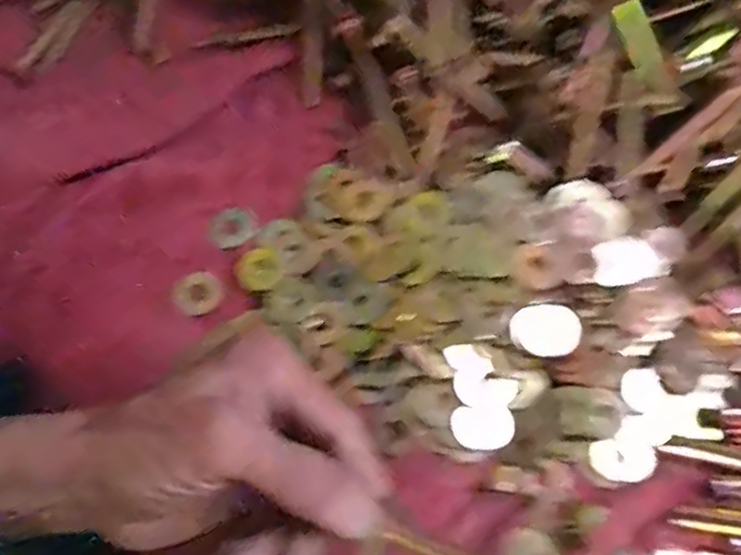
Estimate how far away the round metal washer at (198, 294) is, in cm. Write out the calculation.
Edge pixels: (171, 294), (224, 294)
Physical span ~ 2.8 cm
Apparent span = 224 - 171 = 53 px
Focal length ~ 670 px
Distance from the camera = focal length * physical span / apparent span = 670 * 2.8 / 53 = 35.4 cm
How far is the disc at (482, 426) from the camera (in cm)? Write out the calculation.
Edge pixels: (450, 427), (515, 427)
Physical span ~ 3.2 cm
Apparent span = 515 - 450 = 65 px
Distance from the camera = focal length * physical span / apparent span = 670 * 3.2 / 65 = 33.0 cm
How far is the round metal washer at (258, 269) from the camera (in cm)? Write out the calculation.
Edge pixels: (234, 269), (282, 269)
Physical span ~ 2.6 cm
Apparent span = 282 - 234 = 48 px
Distance from the camera = focal length * physical span / apparent span = 670 * 2.6 / 48 = 36.3 cm
